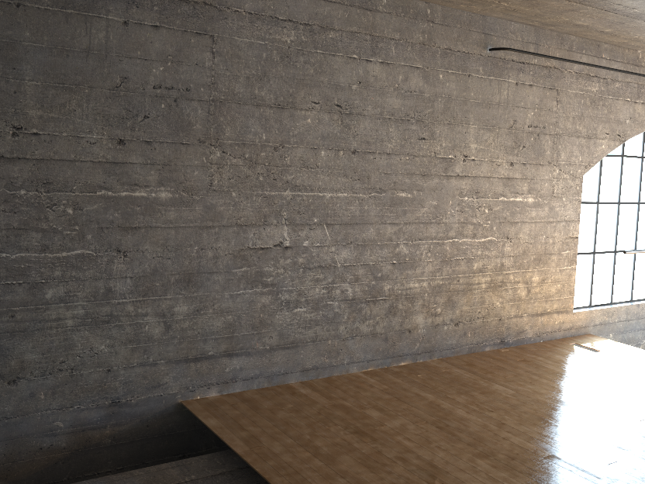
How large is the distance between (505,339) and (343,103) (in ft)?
7.83

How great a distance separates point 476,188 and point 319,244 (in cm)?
141

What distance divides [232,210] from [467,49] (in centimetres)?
213

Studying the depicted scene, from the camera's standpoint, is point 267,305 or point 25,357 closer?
point 25,357

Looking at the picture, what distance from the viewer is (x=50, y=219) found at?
136 inches

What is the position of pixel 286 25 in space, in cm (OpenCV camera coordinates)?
(-22, -129, 398)

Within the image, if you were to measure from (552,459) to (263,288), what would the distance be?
5.99 feet

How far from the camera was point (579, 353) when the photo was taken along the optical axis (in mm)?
5403

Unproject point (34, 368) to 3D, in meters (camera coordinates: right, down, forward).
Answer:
(-1.43, 0.63, 3.52)

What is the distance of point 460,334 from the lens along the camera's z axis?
515 cm

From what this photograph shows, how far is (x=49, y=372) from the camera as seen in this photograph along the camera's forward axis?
356 centimetres

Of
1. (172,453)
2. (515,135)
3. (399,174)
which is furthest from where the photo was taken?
(515,135)

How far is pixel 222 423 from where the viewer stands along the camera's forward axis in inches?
146

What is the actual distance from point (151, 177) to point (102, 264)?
0.52m

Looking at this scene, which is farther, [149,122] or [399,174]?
[399,174]

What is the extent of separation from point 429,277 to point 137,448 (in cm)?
221

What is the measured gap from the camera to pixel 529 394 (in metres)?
4.41

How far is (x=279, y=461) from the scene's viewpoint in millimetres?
3321

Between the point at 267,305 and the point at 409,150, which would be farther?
the point at 409,150

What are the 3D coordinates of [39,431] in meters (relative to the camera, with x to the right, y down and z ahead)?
(-1.42, 0.95, 3.58)

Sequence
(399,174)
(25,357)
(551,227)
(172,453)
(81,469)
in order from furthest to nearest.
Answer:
(551,227), (399,174), (172,453), (81,469), (25,357)

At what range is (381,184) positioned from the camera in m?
4.55

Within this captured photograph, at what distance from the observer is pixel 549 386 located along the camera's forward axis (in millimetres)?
4581
